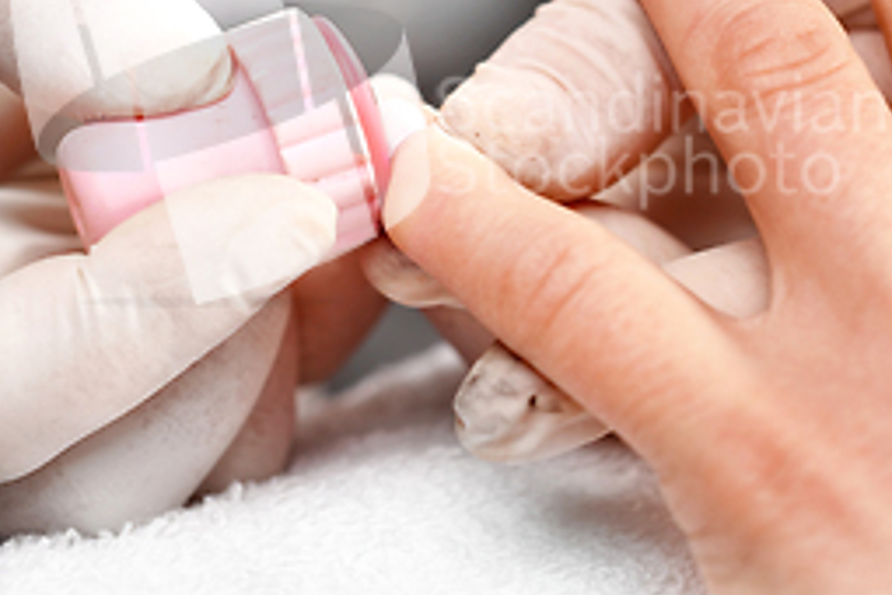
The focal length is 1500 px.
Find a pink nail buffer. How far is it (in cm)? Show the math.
Location: (250, 134)
Edge pixels: (61, 176), (411, 106)
Apparent span = √((411 − 61)² + (176 − 106)²) = 357 px
Physical span ≈ 4.2 cm
Depth = focal length × physical span ÷ apparent span = 1500 × 4.2 ÷ 357 = 17.6 cm
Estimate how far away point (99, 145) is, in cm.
17.4
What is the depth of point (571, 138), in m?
0.20
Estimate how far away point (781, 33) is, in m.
0.20
